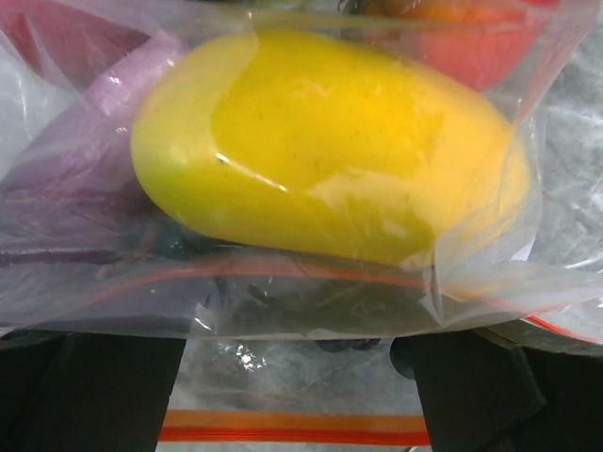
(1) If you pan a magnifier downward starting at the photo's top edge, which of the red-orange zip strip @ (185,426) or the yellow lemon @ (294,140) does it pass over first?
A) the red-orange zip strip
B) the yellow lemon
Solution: B) the yellow lemon
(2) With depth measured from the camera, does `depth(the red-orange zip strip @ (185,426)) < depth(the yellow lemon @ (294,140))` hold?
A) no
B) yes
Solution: A) no
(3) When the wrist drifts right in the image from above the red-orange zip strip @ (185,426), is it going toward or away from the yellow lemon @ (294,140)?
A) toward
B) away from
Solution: A) toward
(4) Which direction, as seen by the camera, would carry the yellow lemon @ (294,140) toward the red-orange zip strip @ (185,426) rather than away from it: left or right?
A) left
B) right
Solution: A) left
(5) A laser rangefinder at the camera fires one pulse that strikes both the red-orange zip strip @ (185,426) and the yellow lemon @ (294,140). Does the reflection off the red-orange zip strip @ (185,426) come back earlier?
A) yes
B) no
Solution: B) no
